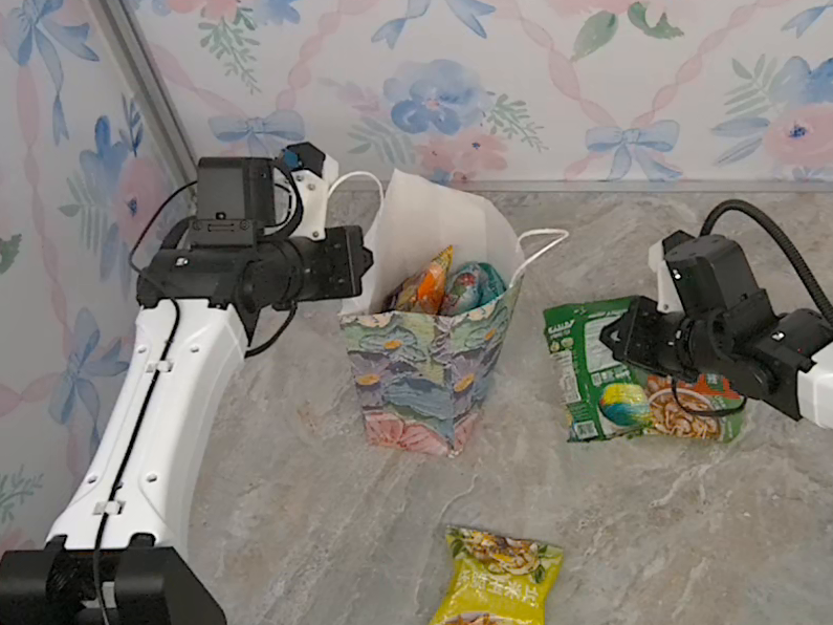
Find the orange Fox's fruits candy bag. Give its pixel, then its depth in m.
(425, 291), 0.886 m
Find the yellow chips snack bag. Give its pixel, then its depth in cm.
(490, 610), 80.1 cm
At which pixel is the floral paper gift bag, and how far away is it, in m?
(428, 382), 0.839 m
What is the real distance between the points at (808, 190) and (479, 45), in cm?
56.8
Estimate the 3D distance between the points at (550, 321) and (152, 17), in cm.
66.0
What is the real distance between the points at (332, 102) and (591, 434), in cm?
62.2
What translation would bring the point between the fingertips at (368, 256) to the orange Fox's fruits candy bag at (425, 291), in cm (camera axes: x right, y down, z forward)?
5.3, 3.8, 6.3
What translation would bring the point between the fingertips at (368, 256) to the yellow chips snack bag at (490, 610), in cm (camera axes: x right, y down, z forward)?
13.0, 36.3, -2.2
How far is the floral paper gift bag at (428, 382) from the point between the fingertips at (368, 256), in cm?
14.9
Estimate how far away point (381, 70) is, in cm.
110.5
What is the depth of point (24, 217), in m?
0.856
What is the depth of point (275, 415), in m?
0.984
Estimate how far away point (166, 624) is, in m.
0.413
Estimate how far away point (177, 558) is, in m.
0.419
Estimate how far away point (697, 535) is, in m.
0.891
